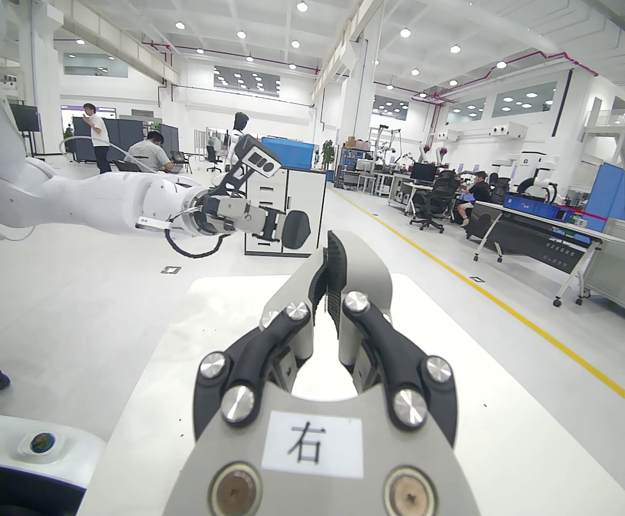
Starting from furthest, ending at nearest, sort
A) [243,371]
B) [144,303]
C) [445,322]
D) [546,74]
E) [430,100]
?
[430,100] > [546,74] > [144,303] > [445,322] > [243,371]

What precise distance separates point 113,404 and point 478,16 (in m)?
5.430

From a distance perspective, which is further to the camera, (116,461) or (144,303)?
(144,303)

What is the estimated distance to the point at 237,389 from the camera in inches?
2.43

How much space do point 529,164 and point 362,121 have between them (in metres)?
2.856

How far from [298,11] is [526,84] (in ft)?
15.647

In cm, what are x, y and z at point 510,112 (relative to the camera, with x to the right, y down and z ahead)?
(424.9, -285.1, 490.4)

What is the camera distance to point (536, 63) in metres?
3.972

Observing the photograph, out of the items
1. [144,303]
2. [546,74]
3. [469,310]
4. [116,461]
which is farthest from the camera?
[546,74]

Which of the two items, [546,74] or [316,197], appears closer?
[316,197]

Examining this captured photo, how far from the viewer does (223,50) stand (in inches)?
215.59

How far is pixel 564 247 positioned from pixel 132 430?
3183 mm

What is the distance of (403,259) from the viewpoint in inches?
107.53

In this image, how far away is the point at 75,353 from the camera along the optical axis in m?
1.065

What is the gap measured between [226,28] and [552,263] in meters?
6.564

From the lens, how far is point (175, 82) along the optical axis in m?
5.559

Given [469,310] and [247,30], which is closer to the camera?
[469,310]

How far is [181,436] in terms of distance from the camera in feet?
0.838

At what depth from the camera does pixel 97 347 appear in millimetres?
1111

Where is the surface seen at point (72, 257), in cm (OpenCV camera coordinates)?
(-221.8, 14.0, 193.4)

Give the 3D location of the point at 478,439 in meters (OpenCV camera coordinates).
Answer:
(0.206, 0.251, 0.273)

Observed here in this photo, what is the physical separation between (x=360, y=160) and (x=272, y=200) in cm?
404.7

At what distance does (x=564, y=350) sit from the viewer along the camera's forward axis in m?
1.428
